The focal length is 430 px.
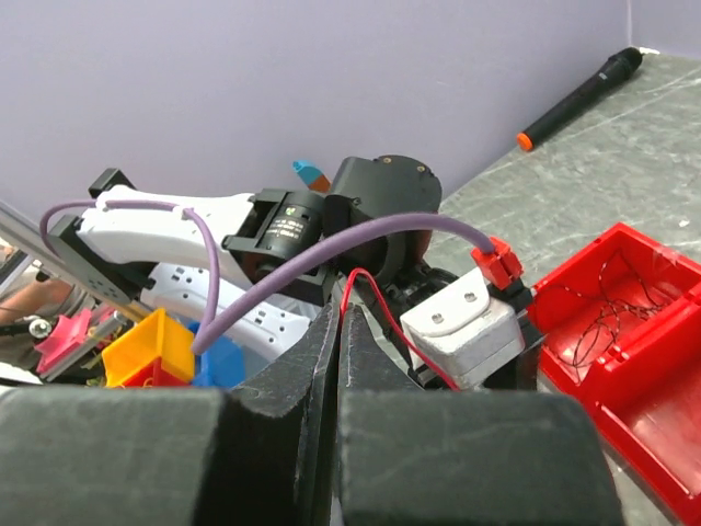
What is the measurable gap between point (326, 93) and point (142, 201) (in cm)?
38.9

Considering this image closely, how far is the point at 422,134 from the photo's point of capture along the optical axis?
764mm

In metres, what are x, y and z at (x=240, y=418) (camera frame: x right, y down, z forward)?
(-0.011, 0.014, 0.039)

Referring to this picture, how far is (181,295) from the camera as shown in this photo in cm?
47.0

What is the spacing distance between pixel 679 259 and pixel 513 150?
1.377ft

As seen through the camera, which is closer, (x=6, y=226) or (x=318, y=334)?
(x=318, y=334)

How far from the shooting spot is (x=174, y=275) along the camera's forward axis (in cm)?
47.6

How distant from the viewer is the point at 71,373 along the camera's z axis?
4.040 ft

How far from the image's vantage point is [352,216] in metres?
0.26

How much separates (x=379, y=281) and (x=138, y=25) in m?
0.51

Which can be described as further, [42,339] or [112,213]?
[42,339]

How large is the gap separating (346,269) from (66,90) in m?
0.51

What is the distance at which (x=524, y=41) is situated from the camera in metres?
0.73

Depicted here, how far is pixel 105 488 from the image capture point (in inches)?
1.15

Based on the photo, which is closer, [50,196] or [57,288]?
[50,196]

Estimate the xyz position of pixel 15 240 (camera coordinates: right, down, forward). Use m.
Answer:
(-0.500, -0.030, 0.620)

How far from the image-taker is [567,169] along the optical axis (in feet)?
2.28
